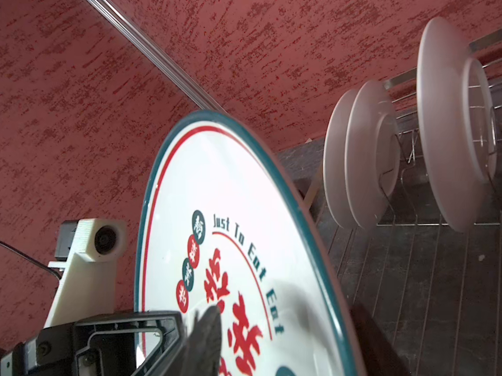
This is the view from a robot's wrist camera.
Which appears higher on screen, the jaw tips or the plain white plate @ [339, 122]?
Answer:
the plain white plate @ [339, 122]
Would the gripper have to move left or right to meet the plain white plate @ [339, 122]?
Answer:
right
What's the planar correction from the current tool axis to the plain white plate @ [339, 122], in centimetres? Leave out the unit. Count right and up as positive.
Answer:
[7, -4]
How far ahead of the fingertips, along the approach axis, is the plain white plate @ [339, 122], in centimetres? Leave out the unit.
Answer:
27
